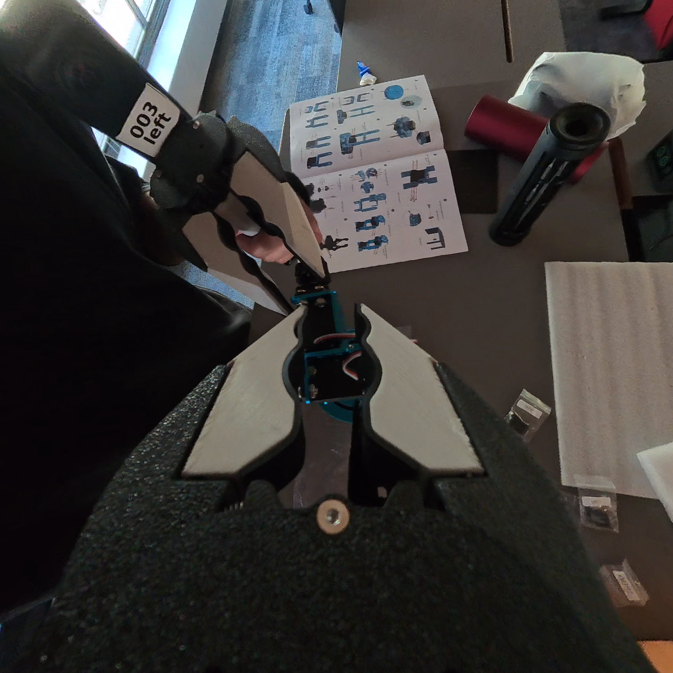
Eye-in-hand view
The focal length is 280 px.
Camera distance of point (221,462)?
roughly 6.5 cm
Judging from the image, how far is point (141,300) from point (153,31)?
roughly 296.7 cm
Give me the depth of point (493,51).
roughly 97.3 cm
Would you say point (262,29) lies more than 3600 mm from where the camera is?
no
